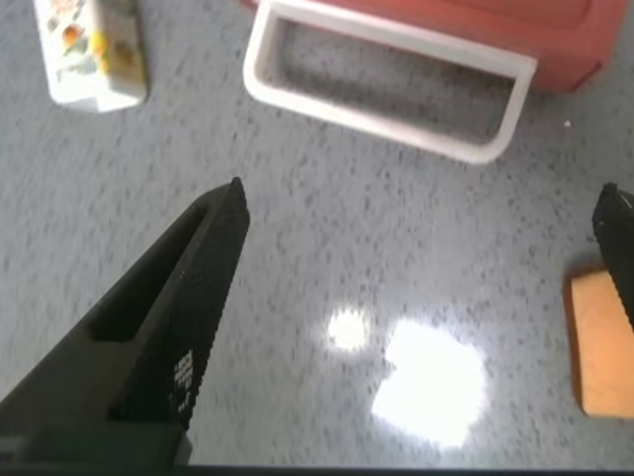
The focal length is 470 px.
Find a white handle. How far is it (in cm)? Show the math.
Location: (286, 6)
Edges: (249, 44), (518, 114)
Apparent size = sqrt((518 - 249)^2 + (114 - 44)^2) = 278 px
Physical size ≈ 14.9 cm
Distance from the camera = focal length * physical size / apparent size = 470 * 14.9 / 278 = 25.2 cm
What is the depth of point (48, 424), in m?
0.057
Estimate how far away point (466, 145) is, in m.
0.239
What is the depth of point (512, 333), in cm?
28.5
